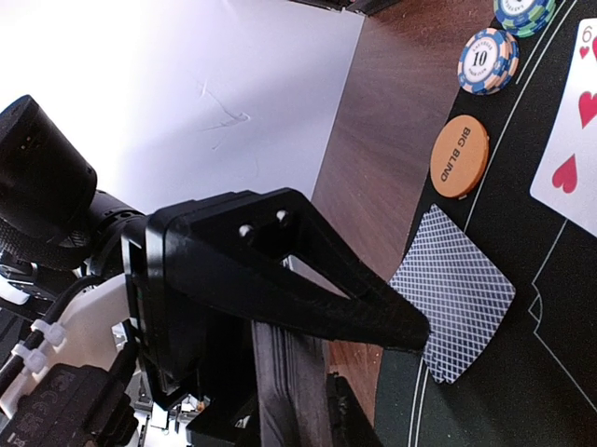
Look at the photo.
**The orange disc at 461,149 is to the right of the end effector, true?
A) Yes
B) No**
A

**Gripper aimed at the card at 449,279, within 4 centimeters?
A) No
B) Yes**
A

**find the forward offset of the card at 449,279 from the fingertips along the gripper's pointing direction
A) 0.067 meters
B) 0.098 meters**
A

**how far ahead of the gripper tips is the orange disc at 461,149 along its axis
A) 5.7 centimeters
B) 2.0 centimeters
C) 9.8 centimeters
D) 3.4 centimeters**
C

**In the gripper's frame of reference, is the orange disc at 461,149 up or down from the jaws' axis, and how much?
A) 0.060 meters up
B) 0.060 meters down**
A

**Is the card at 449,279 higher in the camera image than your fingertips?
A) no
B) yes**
B

